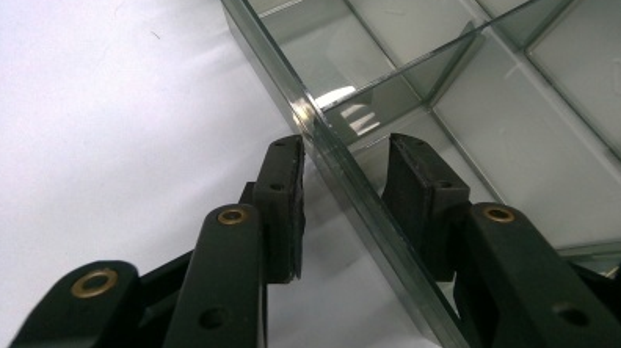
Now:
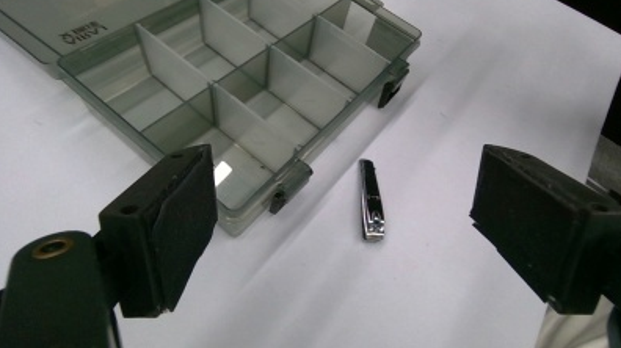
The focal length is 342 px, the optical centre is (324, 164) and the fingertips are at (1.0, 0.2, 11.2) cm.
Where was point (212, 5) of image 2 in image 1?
out of view
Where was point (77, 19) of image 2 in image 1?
out of view
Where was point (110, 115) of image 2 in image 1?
[260, 43]
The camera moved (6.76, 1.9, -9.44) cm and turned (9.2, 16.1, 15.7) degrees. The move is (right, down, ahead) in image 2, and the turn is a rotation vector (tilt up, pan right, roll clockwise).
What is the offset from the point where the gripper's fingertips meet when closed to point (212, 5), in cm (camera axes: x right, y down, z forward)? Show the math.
Same point in image 1: out of view, so can't triangulate
Depth by eye ≈ 22.1 cm
Right of the camera = (x − centre x) × depth / focal length = (212 − 324) × 22.1 / 342 = -7.2 cm
Down from the camera = (y − centre y) × depth / focal length = (5 − 164) × 22.1 / 342 = -10.3 cm
Offset = (right, down, depth) − fingertips = (-7.2, -10.3, 22.1) − (1.0, 0.2, 11.2) = (-8.2, -10.5, 10.9) cm
Between the fingers? no
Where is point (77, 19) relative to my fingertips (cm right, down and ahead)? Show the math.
Same point in image 1: out of view, so can't triangulate
Depth by eye ≈ 22.7 cm
Right of the camera ≈ -16.6 cm
Down from the camera ≈ -9.8 cm
Offset = (right, down, depth) − fingertips = (-16.6, -9.8, 22.7) − (1.0, 0.2, 11.2) = (-17.6, -10.0, 11.5) cm
Between the fingers? no
